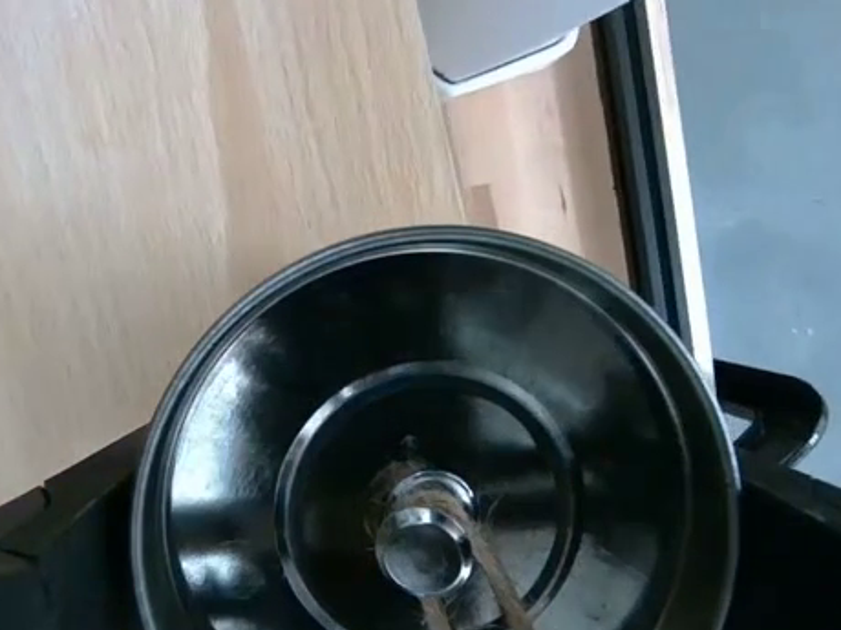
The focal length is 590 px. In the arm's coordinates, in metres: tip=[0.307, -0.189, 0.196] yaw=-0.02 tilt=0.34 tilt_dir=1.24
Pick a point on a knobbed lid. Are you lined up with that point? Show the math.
Knobbed lid: pixel (434, 479)
Spot straight below the gripper: (419, 429)
Error right in the image ≈ -0.005 m, ignoring height (the point only appears right of the landing spot because of the viewpoint)
Error up in the image ≈ 0.001 m
Image right, in the arm's axes = (cos(yaw), sin(yaw)) = (cos(-0.02), sin(-0.02)) = (1.000, -0.020)
Image up, in the arm's axes = (-sin(yaw), cos(yaw)) = (0.020, 1.000)
Move = error right * image right + error up * image up = -0.005 * (1.000, -0.020) + 0.001 * (0.020, 1.000) = (-0.005, 0.001) m
New position = tip + move = (0.307, -0.189) + (-0.005, 0.001) = (0.302, -0.188) m
Length of the move = sqrt((-0.005)^2 + 0.001^2) = 0.005 m
Lined up (within 0.02 m)? 0.005 < 0.02, so yes
